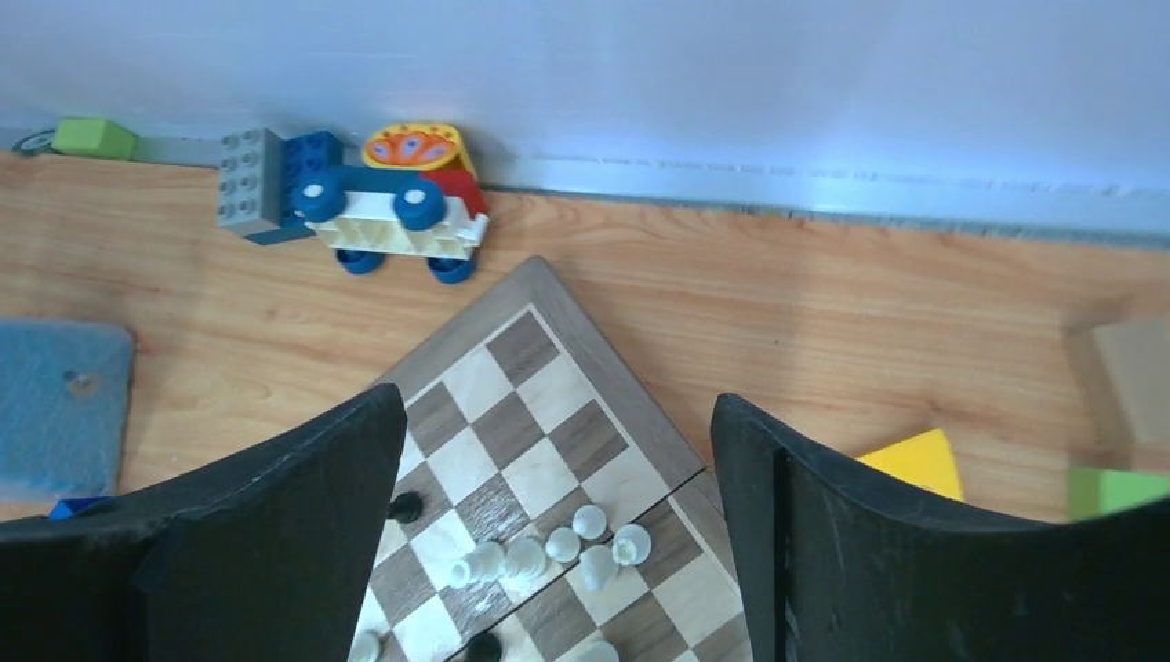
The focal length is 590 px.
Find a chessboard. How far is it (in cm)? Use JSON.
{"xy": [542, 435], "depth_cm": 29.9}
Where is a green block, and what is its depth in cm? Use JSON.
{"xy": [91, 137], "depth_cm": 45.2}
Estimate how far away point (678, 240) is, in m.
0.328
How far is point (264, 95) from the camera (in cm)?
35.7
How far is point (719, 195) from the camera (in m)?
0.329
